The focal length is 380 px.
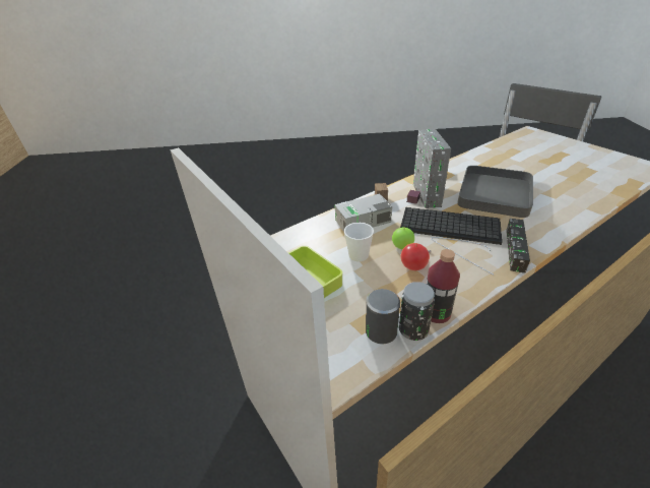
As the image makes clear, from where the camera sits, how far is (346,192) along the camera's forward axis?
2878 millimetres

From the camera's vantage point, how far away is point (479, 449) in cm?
88.6

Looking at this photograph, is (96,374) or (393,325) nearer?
(393,325)

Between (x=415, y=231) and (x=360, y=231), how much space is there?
19.7 cm

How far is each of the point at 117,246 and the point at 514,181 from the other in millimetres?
2332

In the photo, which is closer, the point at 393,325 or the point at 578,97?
the point at 393,325

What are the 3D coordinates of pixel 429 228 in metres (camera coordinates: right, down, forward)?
(0.325, -0.049, 1.185)

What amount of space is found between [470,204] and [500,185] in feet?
0.700

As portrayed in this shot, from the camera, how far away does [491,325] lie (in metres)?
1.811

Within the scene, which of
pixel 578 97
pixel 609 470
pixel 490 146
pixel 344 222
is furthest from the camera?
pixel 578 97

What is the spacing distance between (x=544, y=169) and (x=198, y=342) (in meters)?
1.690

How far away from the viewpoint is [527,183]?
4.592ft

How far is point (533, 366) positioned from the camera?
78.4 centimetres

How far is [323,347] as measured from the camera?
59.4 centimetres

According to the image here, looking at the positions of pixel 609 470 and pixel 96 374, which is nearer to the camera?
pixel 609 470

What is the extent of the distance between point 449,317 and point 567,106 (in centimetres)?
159.5

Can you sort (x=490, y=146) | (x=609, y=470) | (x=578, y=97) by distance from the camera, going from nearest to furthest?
(x=609, y=470), (x=490, y=146), (x=578, y=97)

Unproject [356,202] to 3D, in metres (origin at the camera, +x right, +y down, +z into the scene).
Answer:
(0.105, -0.135, 1.239)

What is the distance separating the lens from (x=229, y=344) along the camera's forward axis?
70.95 inches

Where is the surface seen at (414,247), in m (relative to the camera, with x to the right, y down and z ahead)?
(0.243, 0.010, 1.025)

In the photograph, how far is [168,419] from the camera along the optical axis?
59.86 inches

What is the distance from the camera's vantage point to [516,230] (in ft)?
3.631

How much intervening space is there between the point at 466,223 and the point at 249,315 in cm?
73.4
